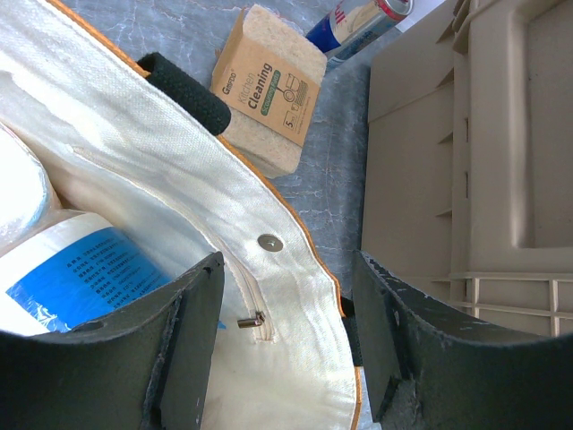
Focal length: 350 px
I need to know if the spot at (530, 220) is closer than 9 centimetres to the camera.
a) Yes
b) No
b
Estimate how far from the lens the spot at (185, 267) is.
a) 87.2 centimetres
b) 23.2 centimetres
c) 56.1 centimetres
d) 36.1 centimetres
b
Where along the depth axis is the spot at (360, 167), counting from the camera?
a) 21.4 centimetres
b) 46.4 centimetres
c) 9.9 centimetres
b
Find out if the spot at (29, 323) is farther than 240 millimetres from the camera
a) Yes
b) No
b
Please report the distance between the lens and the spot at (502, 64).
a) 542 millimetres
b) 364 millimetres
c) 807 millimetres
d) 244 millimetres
d
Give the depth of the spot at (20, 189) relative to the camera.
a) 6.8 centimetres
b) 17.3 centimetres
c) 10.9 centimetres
b
